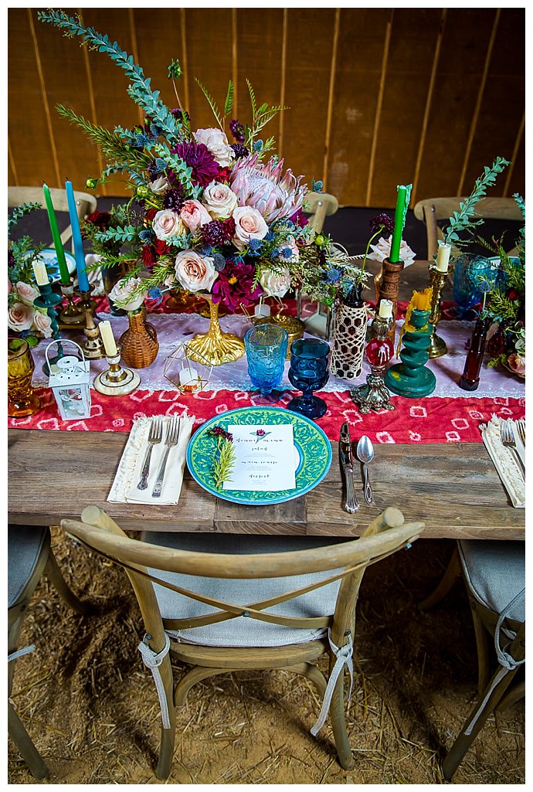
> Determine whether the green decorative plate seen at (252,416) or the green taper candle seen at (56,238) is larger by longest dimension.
the green decorative plate
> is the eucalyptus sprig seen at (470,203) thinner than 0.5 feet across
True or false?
true
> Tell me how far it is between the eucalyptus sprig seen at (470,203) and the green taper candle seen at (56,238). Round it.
about 3 feet
